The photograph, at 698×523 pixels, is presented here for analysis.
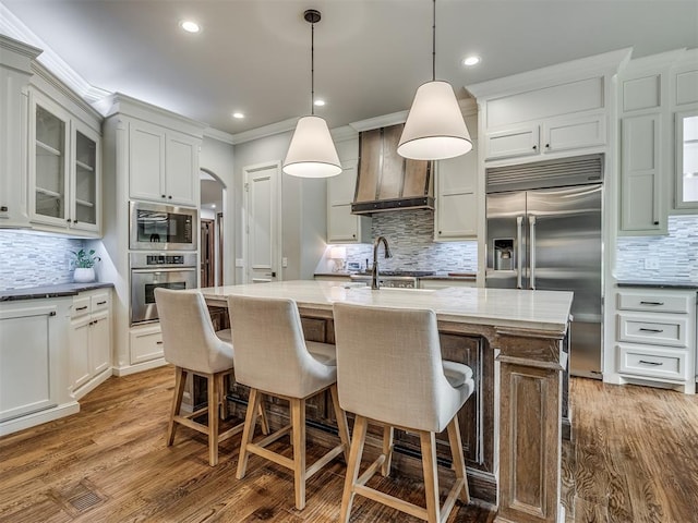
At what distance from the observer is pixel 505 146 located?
3.69 m

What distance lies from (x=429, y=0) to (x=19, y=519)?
3568mm

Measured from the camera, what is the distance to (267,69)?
3.38 meters

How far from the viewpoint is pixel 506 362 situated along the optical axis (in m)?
1.40

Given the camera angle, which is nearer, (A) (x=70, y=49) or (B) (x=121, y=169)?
(A) (x=70, y=49)

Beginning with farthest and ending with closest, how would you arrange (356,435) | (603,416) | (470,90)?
(470,90) → (603,416) → (356,435)

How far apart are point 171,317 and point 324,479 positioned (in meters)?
1.18

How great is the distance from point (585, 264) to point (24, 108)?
4.56 m

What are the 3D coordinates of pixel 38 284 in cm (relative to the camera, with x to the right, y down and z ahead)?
(-268, 20, 322)

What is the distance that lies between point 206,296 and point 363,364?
1.25 m

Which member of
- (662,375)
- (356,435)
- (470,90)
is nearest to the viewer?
(356,435)

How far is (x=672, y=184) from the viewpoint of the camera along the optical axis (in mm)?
3230

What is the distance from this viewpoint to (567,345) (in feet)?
7.56

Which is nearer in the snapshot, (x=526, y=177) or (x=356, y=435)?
(x=356, y=435)

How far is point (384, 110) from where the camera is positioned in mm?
4398

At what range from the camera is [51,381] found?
2578mm

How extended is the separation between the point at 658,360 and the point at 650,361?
0.18 feet

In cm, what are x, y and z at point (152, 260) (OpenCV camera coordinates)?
(-201, -1, 381)

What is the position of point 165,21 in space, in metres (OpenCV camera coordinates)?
(-1.32, -1.73, 2.68)

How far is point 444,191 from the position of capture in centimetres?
424

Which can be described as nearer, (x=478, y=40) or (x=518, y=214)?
(x=478, y=40)

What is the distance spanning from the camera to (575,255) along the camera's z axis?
11.0 ft

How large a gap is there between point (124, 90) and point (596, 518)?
16.1 ft
